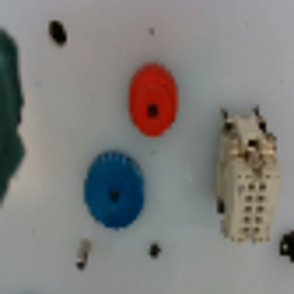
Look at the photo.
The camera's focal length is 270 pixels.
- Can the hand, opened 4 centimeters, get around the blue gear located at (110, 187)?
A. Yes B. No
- B.
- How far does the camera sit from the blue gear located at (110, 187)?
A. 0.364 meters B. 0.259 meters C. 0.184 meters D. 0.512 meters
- B.
